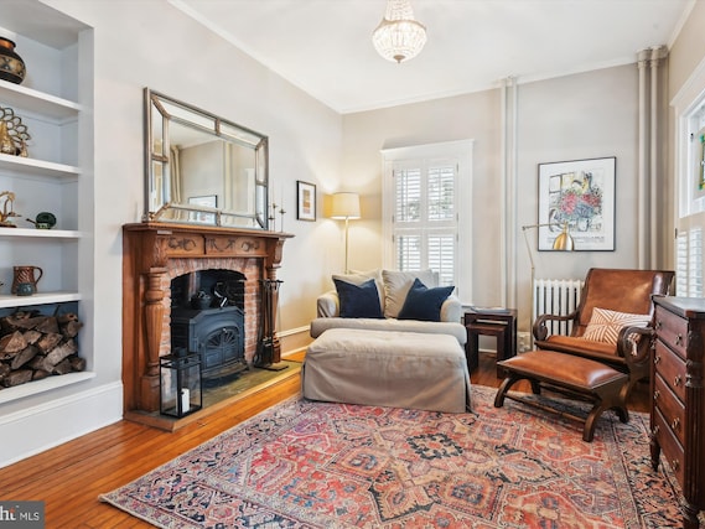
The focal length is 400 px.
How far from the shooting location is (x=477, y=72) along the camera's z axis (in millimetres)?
4158

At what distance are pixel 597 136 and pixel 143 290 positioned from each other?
435cm

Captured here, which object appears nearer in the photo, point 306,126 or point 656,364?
point 656,364

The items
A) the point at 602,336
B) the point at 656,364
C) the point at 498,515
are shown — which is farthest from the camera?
the point at 602,336

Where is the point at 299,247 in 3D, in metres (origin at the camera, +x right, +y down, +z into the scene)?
(-0.60, -0.19, 4.50)

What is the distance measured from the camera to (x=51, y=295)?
242 cm

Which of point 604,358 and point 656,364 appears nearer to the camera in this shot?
point 656,364

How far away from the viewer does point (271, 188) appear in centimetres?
408

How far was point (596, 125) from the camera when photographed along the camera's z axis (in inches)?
158

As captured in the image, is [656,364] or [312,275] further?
[312,275]

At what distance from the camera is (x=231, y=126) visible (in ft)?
11.6

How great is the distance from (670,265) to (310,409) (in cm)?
344

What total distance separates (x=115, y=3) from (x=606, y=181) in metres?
4.36

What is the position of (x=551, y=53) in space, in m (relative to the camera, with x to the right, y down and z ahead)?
(1.89, -1.99, 3.77)

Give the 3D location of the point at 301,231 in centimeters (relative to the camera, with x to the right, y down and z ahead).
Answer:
(-58, -38, 455)

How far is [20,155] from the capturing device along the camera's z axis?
2400mm

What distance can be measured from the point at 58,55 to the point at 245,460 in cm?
285

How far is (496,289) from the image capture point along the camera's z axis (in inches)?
175

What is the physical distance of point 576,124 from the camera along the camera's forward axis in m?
4.09

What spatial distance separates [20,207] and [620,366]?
4.12m

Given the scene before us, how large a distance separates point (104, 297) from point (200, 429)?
3.40 feet

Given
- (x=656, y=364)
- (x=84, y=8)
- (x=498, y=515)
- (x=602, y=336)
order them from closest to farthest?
(x=498, y=515) < (x=656, y=364) < (x=84, y=8) < (x=602, y=336)

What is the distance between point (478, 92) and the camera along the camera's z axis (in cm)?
451
